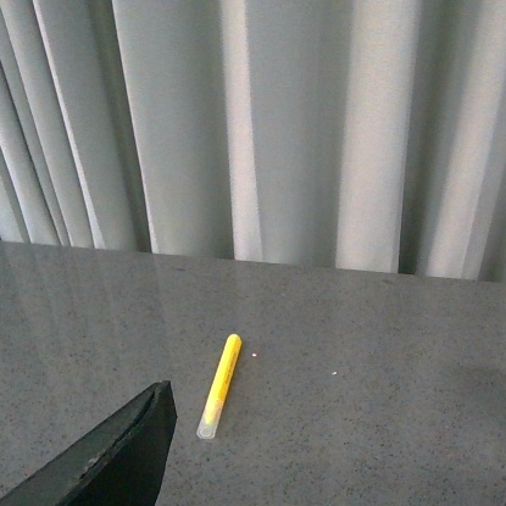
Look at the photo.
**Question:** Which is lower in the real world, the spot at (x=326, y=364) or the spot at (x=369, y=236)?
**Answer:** The spot at (x=326, y=364).

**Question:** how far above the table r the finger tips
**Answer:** 24.9 cm.

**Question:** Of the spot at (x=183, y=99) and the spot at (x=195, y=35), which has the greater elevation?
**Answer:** The spot at (x=195, y=35).

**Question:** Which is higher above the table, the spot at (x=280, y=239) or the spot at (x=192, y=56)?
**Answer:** The spot at (x=192, y=56).

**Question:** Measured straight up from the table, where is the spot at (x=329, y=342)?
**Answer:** 0.0 cm.

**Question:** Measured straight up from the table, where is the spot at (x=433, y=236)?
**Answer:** 5.8 cm.

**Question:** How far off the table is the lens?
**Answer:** 32.0 cm.

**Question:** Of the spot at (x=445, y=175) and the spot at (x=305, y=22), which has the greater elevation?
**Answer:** The spot at (x=305, y=22).

